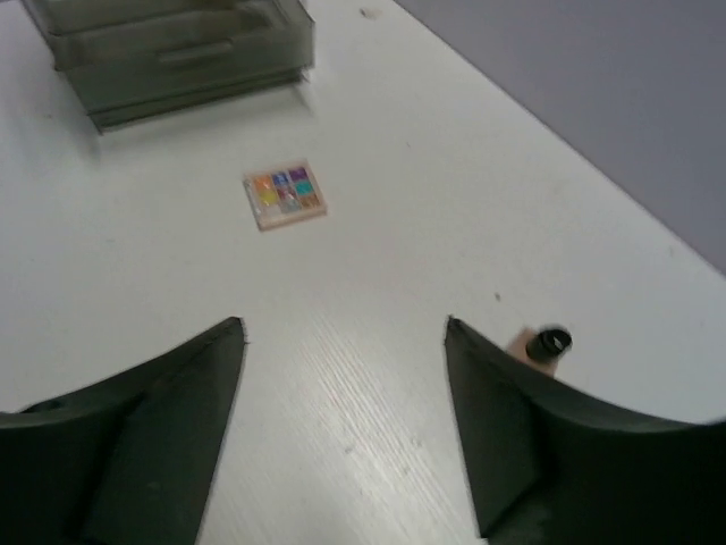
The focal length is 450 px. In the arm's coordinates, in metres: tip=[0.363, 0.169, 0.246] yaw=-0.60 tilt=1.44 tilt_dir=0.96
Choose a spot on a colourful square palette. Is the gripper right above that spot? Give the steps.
Colourful square palette: at (285, 195)
Where the gripper would land: (328, 456)
Error right in the image ≈ -0.058 m
Error up in the image ≈ 0.251 m
Image right, in the arm's axes = (cos(yaw), sin(yaw)) = (cos(-0.60), sin(-0.60)) = (0.825, -0.565)
Image up, in the arm's axes = (-sin(yaw), cos(yaw)) = (0.565, 0.825)
Move = error right × image right + error up × image up = -0.058 × (0.825, -0.565) + 0.251 × (0.565, 0.825) = (0.094, 0.240) m
New position = tip + move = (0.363, 0.169) + (0.094, 0.240) = (0.457, 0.409) m
Distance to move = √(0.094² + 0.240²) = 0.258 m
Lined up (within 0.02 m)? 0.258 ≥ 0.02, so no
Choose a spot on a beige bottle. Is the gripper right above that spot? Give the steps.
Beige bottle: at (541, 344)
Where the gripper would land: (328, 456)
Error right in the image ≈ 0.144 m
Error up in the image ≈ 0.061 m
Image right, in the arm's axes = (cos(yaw), sin(yaw)) = (cos(-0.60), sin(-0.60)) = (0.825, -0.565)
Image up, in the arm's axes = (-sin(yaw), cos(yaw)) = (0.565, 0.825)
Move = error right × image right + error up × image up = 0.144 × (0.825, -0.565) + 0.061 × (0.565, 0.825) = (0.153, -0.031) m
New position = tip + move = (0.363, 0.169) + (0.153, -0.031) = (0.516, 0.138) m
Distance to move = √(0.153² + (-0.031)²) = 0.156 m
Lined up (within 0.02 m)? 0.156 ≥ 0.02, so no
